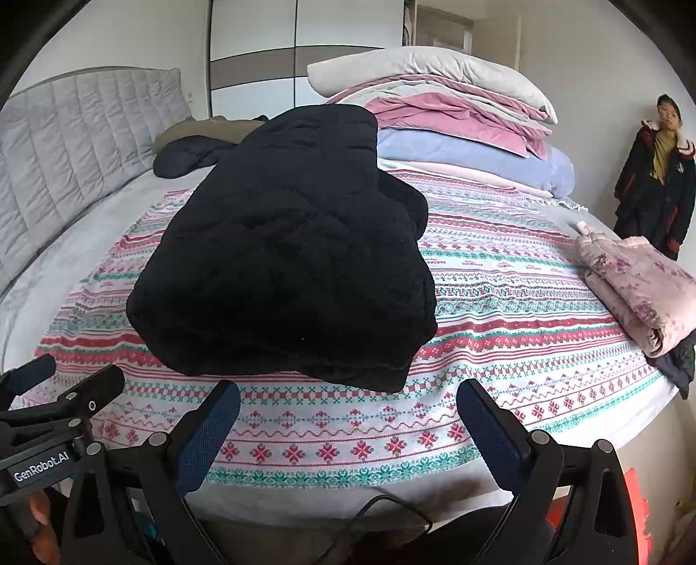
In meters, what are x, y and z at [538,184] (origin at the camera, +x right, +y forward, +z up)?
(0.711, 0.751, 0.434)

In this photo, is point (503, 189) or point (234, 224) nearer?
point (234, 224)

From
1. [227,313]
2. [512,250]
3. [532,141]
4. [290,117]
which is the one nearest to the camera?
[227,313]

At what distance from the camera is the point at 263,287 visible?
0.173 meters

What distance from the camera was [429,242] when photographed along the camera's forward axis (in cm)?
43.5

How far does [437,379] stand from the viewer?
0.238 m

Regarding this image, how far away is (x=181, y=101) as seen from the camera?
2.722 ft

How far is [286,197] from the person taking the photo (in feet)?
0.673

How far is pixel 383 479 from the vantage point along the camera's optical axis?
0.568 feet

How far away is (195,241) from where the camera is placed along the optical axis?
180 mm

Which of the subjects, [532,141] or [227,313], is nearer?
[227,313]

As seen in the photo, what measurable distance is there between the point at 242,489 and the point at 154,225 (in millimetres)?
616

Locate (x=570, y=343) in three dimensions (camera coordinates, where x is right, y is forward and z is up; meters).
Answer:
(0.305, 0.271, -0.060)

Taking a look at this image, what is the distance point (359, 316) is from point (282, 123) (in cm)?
26.2

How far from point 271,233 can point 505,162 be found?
2.986 ft

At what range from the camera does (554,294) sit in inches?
13.84

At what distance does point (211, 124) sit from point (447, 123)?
35.61 inches
